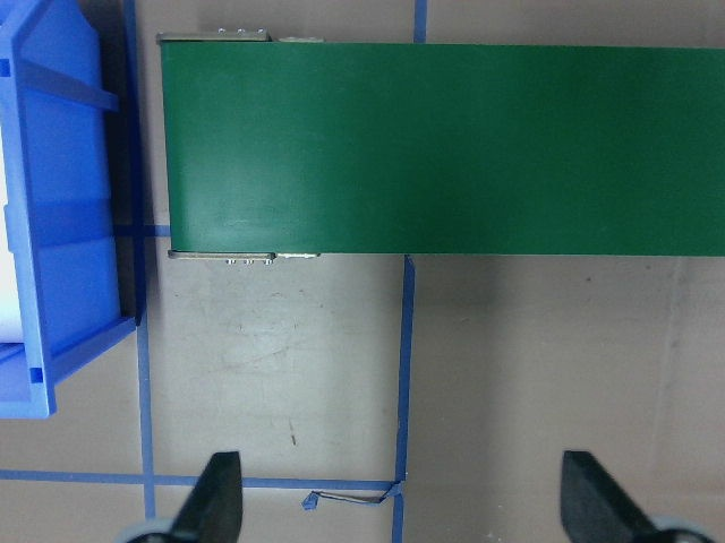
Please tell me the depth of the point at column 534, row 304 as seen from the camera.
18.7 in
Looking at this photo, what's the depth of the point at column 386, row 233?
15.7 in
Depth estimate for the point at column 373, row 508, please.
20.1 in
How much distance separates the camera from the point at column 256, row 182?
15.4 in
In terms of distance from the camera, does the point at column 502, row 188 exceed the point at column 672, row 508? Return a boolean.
false
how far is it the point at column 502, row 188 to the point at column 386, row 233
3.7 in
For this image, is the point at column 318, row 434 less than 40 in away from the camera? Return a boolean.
true
